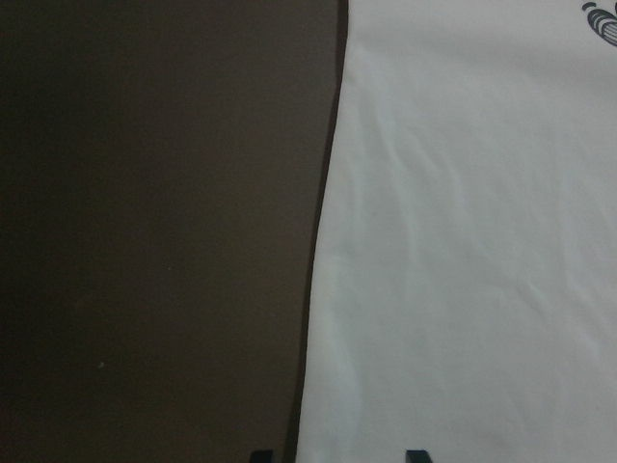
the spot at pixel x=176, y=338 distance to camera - 16.6 cm.
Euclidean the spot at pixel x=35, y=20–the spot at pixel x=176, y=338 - 13.5 cm.
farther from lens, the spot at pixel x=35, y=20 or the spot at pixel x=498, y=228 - The spot at pixel x=498, y=228.
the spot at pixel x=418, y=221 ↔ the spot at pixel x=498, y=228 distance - 4.2 cm.
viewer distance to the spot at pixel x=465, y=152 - 21.4 cm.
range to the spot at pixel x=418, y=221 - 20.1 cm.
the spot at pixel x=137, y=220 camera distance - 17.0 cm.
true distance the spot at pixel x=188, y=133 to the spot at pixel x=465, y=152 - 12.7 cm.
